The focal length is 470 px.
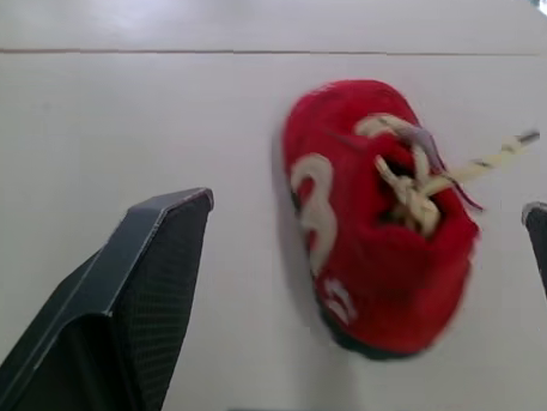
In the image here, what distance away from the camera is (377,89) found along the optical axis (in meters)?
0.208

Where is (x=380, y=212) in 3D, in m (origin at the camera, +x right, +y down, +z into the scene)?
(0.033, 0.002, 0.142)

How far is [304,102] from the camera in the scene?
220mm

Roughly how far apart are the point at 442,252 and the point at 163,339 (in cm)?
8.3

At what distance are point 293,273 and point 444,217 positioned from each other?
0.216ft

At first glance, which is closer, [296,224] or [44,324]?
[44,324]

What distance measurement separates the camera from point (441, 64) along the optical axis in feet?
1.007

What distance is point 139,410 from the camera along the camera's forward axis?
2.74 inches

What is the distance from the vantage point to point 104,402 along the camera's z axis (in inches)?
2.62

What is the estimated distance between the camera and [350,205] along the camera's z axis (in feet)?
0.478

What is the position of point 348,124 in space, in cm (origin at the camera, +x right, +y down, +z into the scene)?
(3.0, -3.3, 18.5)

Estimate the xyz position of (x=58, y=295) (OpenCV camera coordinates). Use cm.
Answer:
(-2.8, 1.2, 6.3)

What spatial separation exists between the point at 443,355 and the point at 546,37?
0.308m

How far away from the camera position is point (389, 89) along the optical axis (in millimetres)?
210

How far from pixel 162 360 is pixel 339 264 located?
83 millimetres

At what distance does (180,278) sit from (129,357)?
0.021 m

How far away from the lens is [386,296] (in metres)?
0.139

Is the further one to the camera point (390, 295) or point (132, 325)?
point (390, 295)

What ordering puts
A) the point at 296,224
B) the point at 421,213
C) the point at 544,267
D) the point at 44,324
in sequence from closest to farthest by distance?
1. the point at 44,324
2. the point at 544,267
3. the point at 421,213
4. the point at 296,224

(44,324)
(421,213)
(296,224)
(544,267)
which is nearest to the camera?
(44,324)

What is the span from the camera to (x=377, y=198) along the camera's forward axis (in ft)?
0.470

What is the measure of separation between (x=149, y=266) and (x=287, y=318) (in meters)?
0.101

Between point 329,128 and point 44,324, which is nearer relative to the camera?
point 44,324
